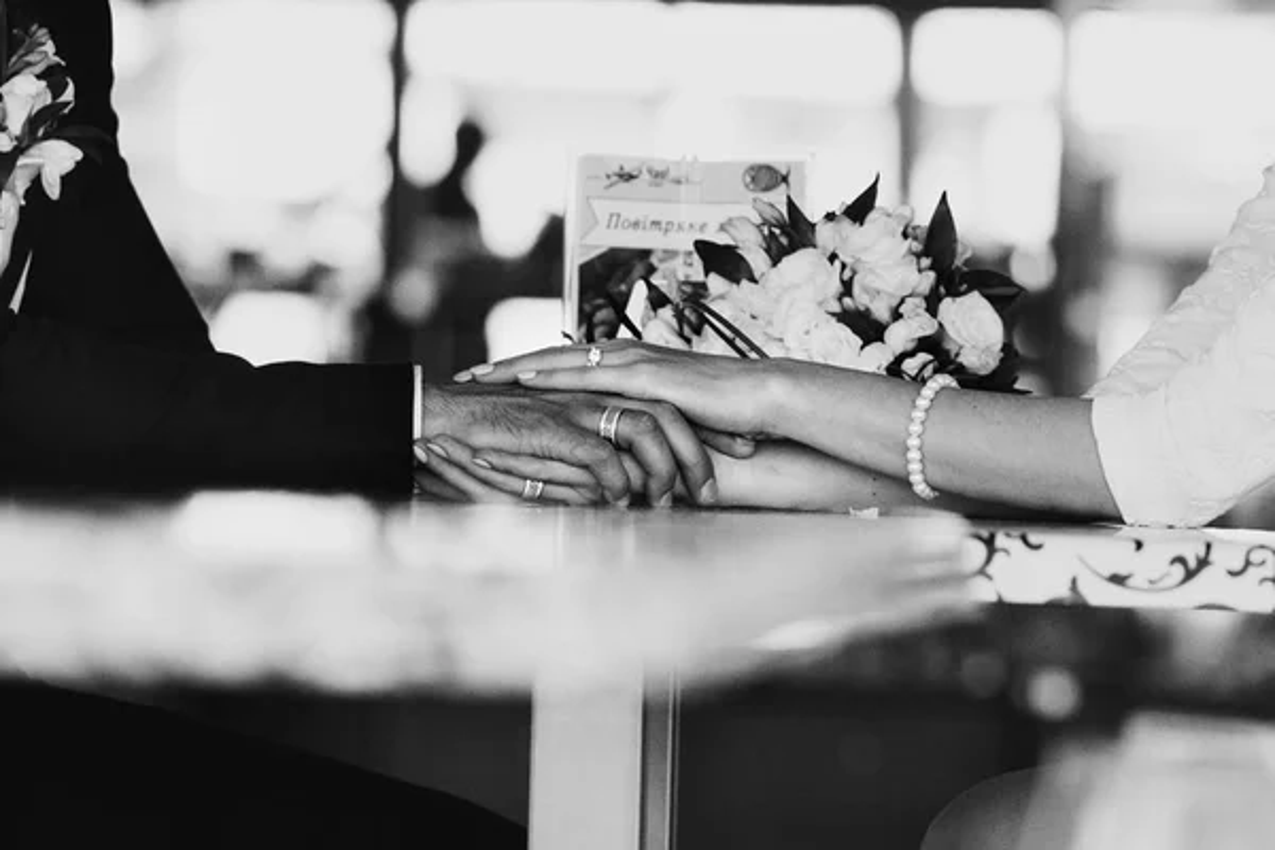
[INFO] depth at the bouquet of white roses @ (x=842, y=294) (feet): 5
